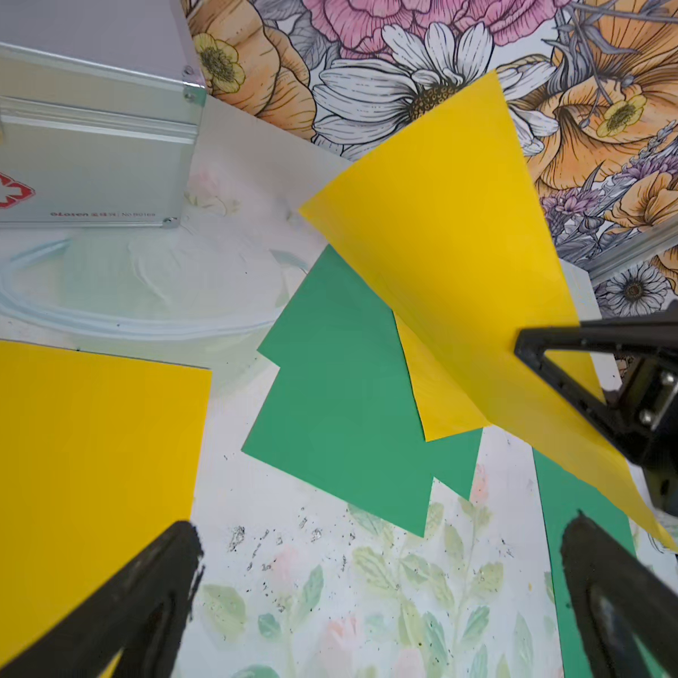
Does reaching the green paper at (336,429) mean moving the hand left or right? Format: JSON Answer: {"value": "left"}
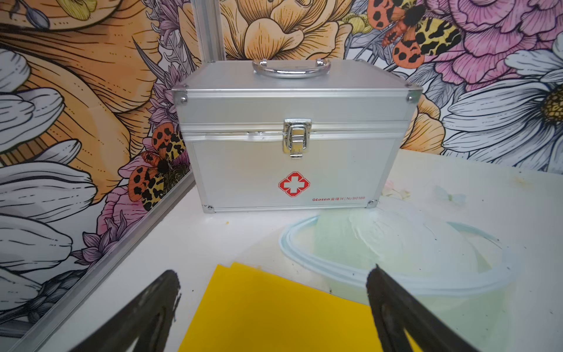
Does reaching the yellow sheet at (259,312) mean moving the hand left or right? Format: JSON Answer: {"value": "left"}
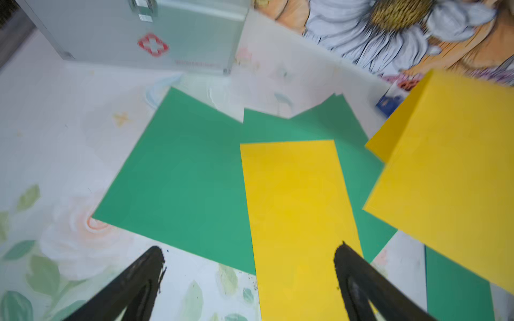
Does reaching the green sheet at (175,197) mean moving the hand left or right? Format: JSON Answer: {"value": "left"}
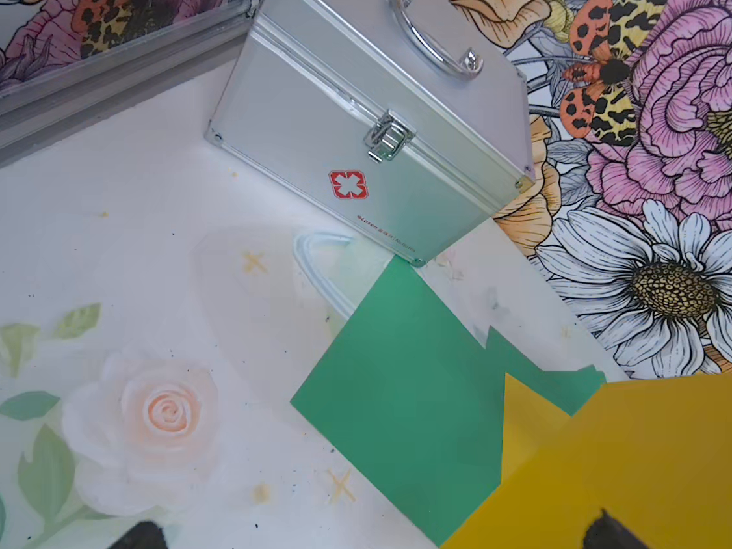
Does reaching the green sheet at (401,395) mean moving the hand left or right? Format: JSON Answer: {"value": "right"}
